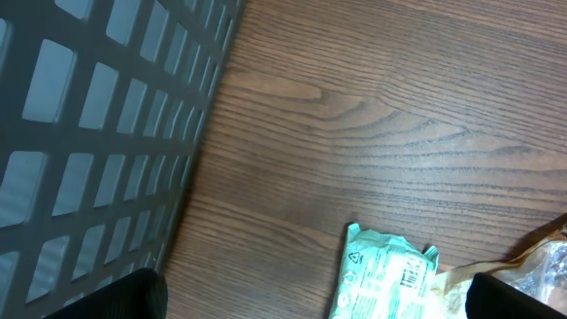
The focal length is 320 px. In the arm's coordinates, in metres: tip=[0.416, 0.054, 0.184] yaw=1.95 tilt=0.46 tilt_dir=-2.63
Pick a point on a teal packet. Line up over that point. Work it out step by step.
Teal packet: at (386, 272)
Spot straight below the gripper: (324, 214)
Error right in the image ≈ 0.053 m
Error up in the image ≈ -0.044 m
Image right, in the arm's axes = (cos(yaw), sin(yaw)) = (cos(1.95), sin(1.95)) = (-0.370, 0.929)
Image up, in the arm's axes = (-sin(yaw), cos(yaw)) = (-0.929, -0.370)
Move = error right × image right + error up × image up = 0.053 × (-0.370, 0.929) + (-0.044) × (-0.929, -0.370) = (0.021, 0.066) m
New position = tip + move = (0.416, 0.054) + (0.021, 0.066) = (0.437, 0.120) m
Distance to move = √(0.021² + 0.066²) = 0.069 m
Already lined up (within 0.02 m)? 0.069 ≥ 0.02, so no
